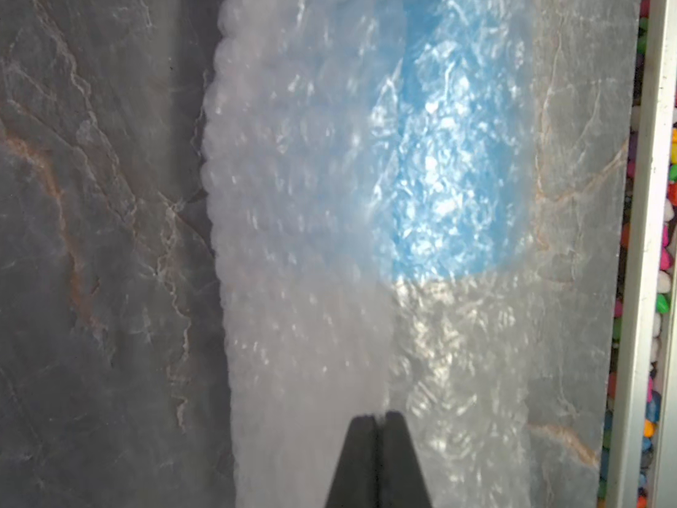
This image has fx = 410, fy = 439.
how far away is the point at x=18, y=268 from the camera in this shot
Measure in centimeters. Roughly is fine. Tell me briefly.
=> Its depth is about 19 cm.
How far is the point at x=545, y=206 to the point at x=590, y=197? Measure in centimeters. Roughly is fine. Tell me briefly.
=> Looks like 2 cm.
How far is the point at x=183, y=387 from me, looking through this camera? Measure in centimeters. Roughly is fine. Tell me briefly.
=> It's 20 cm away.
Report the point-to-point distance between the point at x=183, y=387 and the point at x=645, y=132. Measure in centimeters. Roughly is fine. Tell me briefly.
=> 24 cm or so.
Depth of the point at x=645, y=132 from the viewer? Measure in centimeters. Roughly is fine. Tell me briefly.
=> The point at x=645, y=132 sits about 18 cm away.
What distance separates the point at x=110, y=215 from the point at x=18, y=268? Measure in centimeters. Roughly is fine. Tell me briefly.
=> Roughly 5 cm.
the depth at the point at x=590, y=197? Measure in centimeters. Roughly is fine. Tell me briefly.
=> About 18 cm.
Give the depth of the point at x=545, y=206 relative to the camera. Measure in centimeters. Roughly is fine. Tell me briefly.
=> Roughly 18 cm from the viewpoint.
